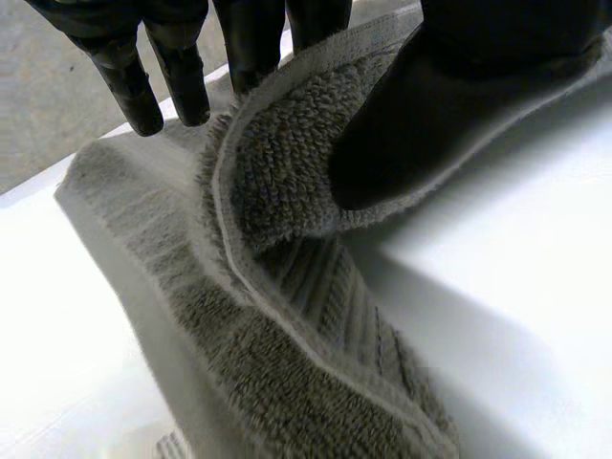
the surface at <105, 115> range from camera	596 millimeters
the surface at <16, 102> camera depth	534 millimeters
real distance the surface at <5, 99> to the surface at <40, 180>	118 millimeters
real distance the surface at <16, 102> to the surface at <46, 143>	64 millimeters
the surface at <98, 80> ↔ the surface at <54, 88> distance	62 millimeters
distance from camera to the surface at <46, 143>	568 millimeters
